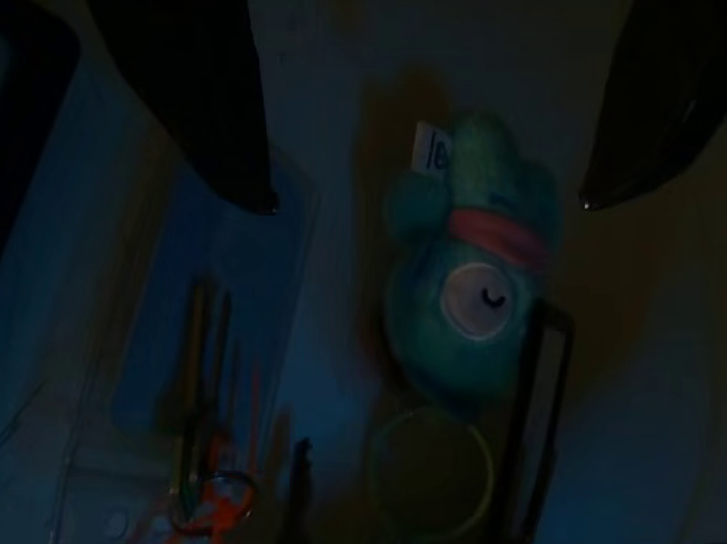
What distance separates point (352,514) from the camera? A rough figure will do. 7 in.
how far between point (597,200) and point (352,514)
A rough figure will do. 5 in.
What depth does the camera see point (597,200) at? A rough figure will do. 4 in.
For this image, is point (13,515) less than 10 in away from the camera? Yes.
How far is point (191,456) from point (303,303)? A rough figure will do. 2 in.
How far into the scene is point (191,456), counting from the camera? A rough figure will do. 6 in.
